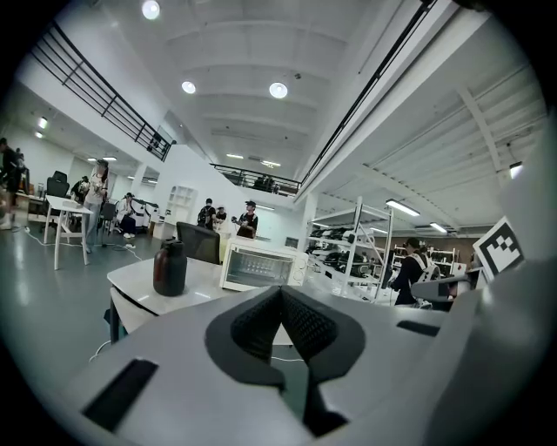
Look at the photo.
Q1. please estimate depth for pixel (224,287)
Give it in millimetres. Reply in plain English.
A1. Measured from the camera, pixel (224,287) is 608 mm away.

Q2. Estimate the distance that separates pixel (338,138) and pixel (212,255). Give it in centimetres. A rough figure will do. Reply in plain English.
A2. Pixel (338,138) and pixel (212,255) sit about 237 cm from each other.

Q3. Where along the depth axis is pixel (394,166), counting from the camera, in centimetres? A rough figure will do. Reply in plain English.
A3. Seen from the camera, pixel (394,166) lies at a depth of 177 cm.

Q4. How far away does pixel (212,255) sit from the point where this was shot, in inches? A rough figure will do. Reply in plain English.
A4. Looking through the camera, pixel (212,255) is about 44 in away.

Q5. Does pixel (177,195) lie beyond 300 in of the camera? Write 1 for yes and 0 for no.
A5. 0

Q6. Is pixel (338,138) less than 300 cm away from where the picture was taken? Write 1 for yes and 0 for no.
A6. 1

